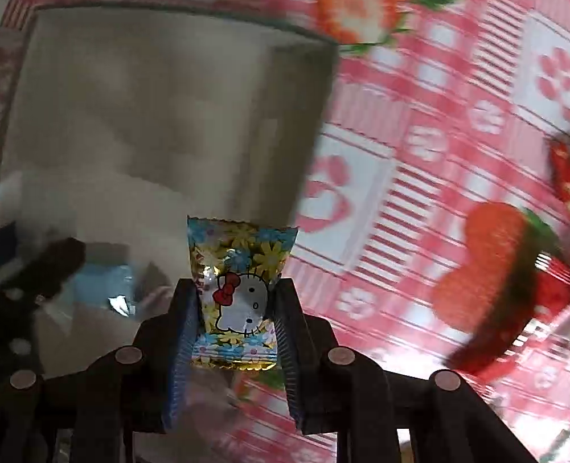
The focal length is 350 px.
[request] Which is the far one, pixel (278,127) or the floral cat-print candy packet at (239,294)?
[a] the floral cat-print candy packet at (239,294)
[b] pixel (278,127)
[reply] [b]
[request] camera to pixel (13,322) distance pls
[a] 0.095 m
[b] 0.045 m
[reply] [a]
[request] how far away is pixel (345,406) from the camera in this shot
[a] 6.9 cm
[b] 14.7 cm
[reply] [a]
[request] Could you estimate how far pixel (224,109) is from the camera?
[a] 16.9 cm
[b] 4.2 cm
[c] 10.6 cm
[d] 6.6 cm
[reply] [a]
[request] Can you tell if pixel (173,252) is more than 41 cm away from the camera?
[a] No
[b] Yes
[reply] [a]
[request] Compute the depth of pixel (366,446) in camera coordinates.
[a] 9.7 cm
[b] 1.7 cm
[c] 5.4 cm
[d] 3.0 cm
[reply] [c]
